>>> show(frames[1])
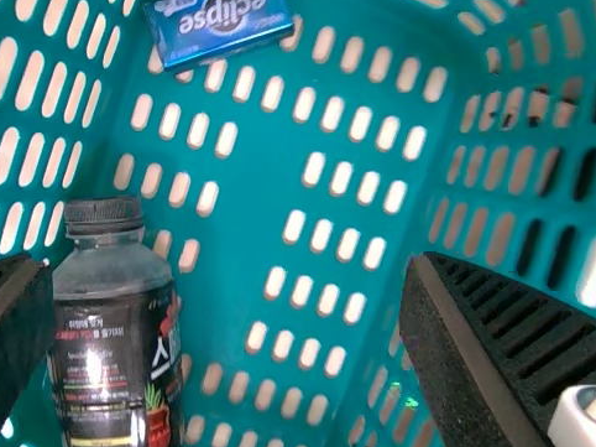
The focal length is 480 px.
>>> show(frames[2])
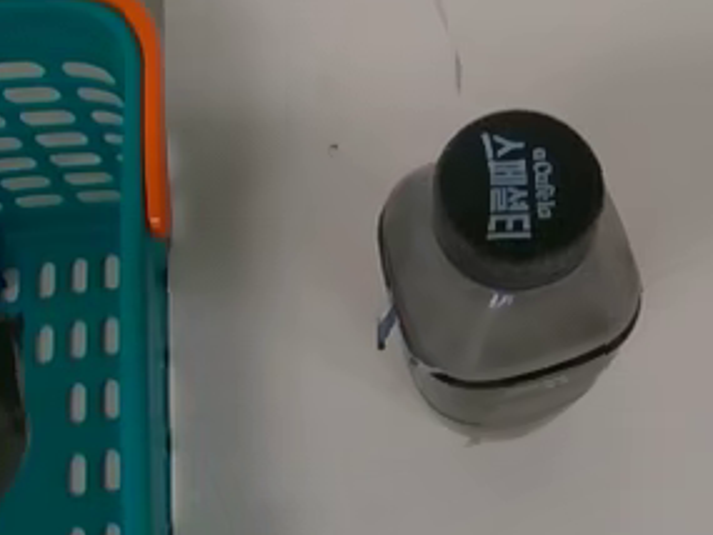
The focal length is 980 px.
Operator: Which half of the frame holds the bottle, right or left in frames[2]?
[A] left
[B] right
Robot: B
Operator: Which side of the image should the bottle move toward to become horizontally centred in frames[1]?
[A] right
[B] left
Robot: A
